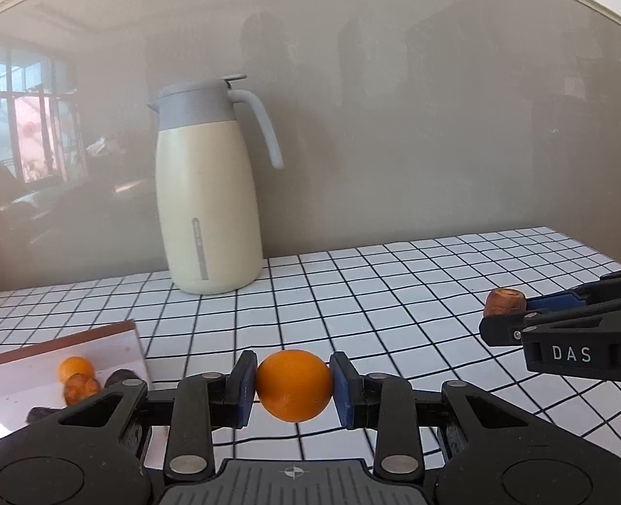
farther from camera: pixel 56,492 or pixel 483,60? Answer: Pixel 483,60
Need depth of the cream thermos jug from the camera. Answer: 0.413 meters
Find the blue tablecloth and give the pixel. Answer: I don't see a blue tablecloth.
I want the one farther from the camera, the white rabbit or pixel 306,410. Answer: The camera can't see the white rabbit from here.
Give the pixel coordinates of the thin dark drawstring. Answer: No thin dark drawstring in view, so I can't say.
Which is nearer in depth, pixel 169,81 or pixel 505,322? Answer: Pixel 505,322
